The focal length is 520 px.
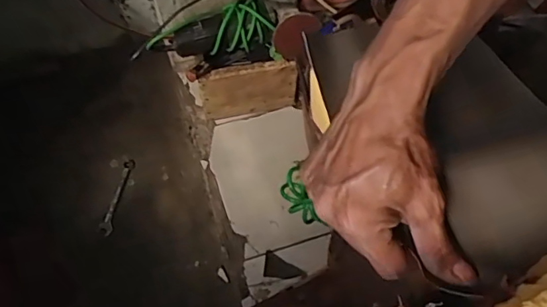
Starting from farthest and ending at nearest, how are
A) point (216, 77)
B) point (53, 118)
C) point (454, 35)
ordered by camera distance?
1. point (53, 118)
2. point (216, 77)
3. point (454, 35)

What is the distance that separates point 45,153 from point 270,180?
0.458m

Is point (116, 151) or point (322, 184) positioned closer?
point (322, 184)

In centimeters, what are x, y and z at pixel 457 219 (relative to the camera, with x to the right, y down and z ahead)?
(12.6, 4.5, 35.3)

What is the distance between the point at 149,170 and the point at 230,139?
0.591 ft

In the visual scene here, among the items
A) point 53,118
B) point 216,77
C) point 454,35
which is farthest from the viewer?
point 53,118

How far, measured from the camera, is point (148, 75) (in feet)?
3.746

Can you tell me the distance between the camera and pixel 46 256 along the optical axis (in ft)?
3.193

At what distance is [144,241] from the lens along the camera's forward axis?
101.7 cm

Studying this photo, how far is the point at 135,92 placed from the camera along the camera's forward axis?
1.130 meters

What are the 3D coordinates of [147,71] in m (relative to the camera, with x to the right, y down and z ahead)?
(-0.278, -0.180, 1.143)

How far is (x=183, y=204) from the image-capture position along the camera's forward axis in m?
1.056

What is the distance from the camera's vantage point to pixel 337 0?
3.323ft

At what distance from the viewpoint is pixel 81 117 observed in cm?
109.1

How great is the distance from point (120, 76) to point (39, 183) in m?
0.287

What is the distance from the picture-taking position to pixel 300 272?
98.7cm

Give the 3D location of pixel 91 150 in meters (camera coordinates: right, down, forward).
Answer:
(-0.375, -0.006, 1.070)

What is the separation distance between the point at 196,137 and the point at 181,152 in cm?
4.5

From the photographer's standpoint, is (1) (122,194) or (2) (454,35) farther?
(1) (122,194)

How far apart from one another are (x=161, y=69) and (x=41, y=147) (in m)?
0.300

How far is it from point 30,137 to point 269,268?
549 millimetres

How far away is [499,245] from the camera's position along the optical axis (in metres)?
0.350

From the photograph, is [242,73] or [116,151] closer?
[242,73]
